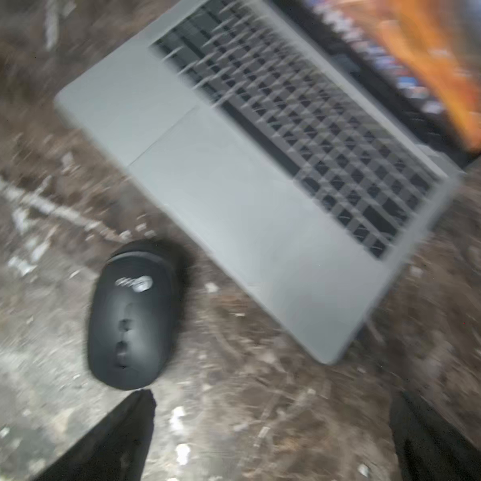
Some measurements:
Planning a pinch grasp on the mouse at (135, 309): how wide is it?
6.0 cm.
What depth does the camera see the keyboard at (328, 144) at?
25.7 cm.
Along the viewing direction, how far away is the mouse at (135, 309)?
18.8 cm.
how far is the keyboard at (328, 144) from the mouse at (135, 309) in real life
21.1 cm.
